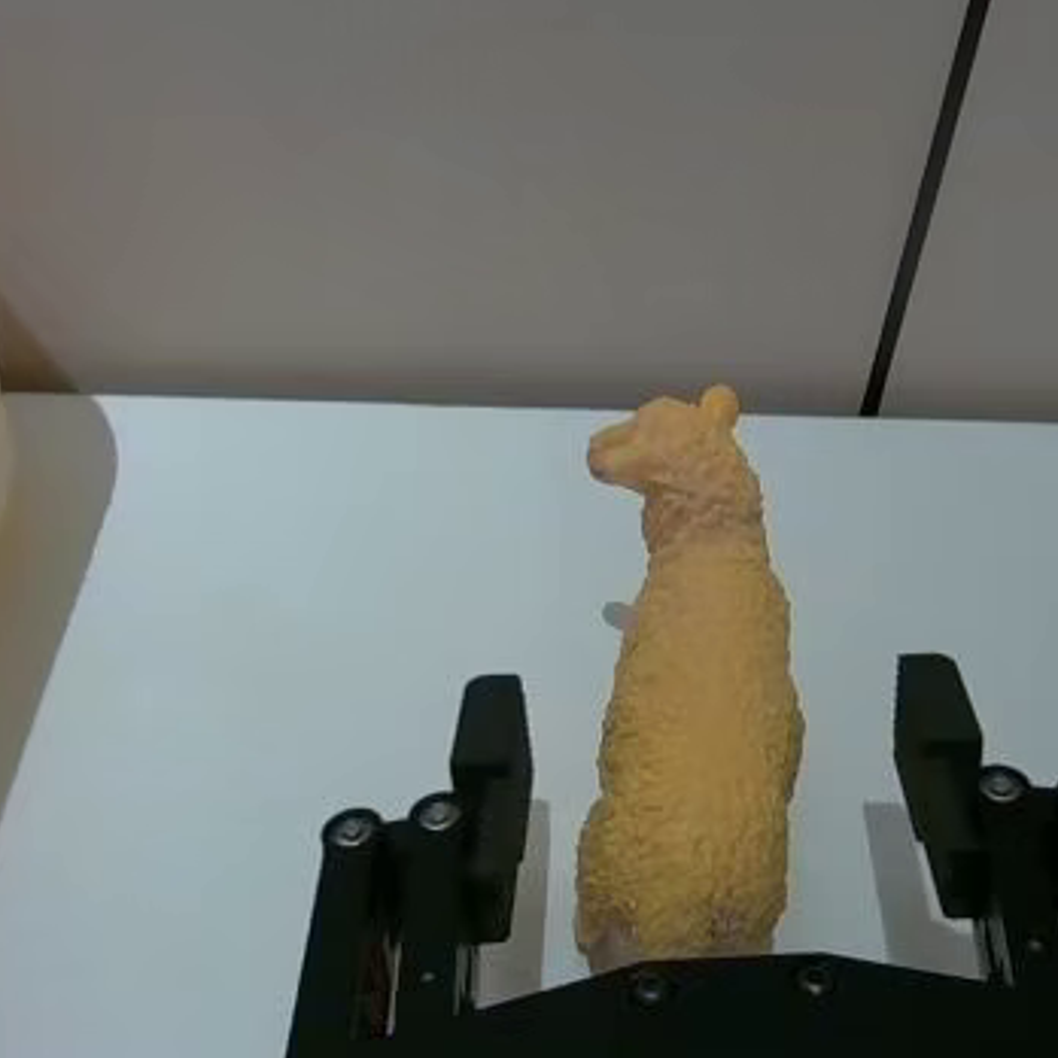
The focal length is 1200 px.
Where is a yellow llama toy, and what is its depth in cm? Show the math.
Pixel: (697, 670)
Opposite edges: (615, 676), (794, 681)
Size in pixels = √((794 - 615)² + (681 - 676)²) = 179 px
Physical size ≈ 2.6 cm
Depth = focal length · physical size / size in pixels = 1200 · 2.6 / 179 = 17.4 cm
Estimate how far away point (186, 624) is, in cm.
22.9
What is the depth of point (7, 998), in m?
0.18
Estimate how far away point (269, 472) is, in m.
0.26
